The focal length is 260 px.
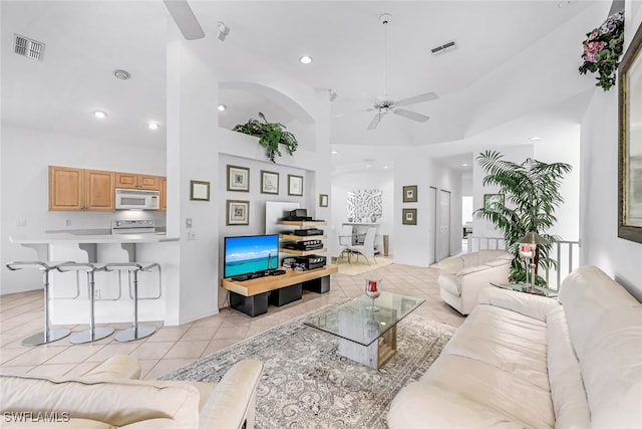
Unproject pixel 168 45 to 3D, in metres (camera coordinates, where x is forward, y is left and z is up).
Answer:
(3.00, 1.77, 1.95)

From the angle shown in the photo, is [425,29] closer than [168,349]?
No

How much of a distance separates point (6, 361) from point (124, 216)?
12.6 ft

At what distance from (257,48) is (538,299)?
420 centimetres

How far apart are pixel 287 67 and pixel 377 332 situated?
151 inches

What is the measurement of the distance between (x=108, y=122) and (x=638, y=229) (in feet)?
22.1

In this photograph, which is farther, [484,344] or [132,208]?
[132,208]

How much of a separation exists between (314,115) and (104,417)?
455 centimetres

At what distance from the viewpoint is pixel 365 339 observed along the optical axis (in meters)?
1.94

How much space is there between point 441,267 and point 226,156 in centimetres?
337

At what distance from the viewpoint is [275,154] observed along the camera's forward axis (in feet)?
12.7

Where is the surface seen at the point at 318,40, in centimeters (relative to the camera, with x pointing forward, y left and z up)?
(335, 3, 224)

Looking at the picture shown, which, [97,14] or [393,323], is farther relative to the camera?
[97,14]

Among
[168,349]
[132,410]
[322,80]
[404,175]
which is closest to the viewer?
[132,410]

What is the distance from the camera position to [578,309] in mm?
1471

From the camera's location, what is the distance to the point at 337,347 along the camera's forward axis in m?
2.43

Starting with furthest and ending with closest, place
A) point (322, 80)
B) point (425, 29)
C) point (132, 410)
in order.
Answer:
point (322, 80) > point (425, 29) > point (132, 410)

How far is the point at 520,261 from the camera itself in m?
3.69

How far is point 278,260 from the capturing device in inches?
155

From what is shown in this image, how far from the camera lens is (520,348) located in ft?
5.51

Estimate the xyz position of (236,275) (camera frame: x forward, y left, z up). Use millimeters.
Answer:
(3305, 1081, -781)

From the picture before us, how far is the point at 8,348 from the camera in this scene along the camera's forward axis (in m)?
2.46

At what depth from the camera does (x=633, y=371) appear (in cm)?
77
